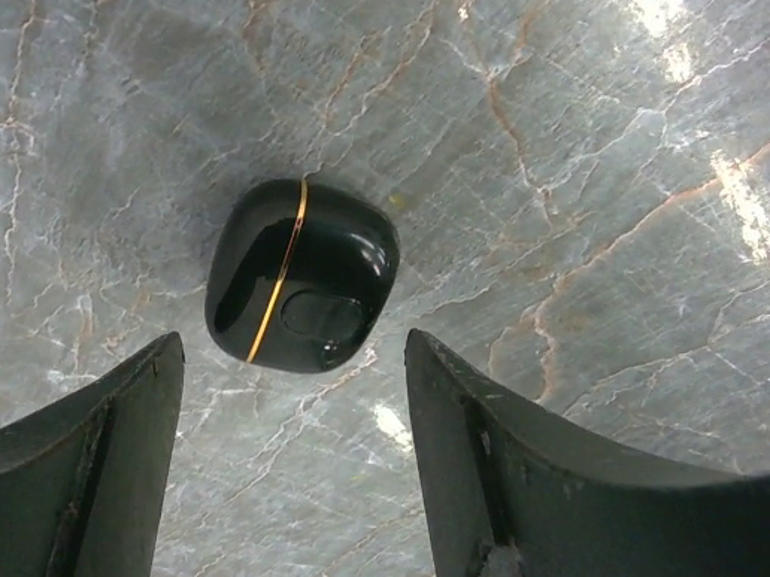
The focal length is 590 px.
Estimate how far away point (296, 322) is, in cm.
14.5
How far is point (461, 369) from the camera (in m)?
0.12
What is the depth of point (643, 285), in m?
0.17
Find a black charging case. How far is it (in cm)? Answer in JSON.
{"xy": [303, 267], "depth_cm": 13.6}
